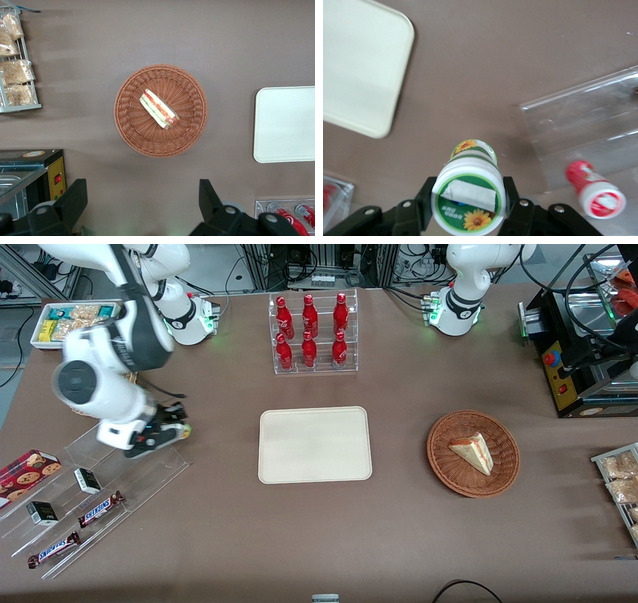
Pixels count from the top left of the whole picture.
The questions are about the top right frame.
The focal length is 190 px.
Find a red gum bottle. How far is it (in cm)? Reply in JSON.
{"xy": [596, 194], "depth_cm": 26.7}
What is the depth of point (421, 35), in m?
0.367
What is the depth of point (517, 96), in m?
0.400
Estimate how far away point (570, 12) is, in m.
0.351
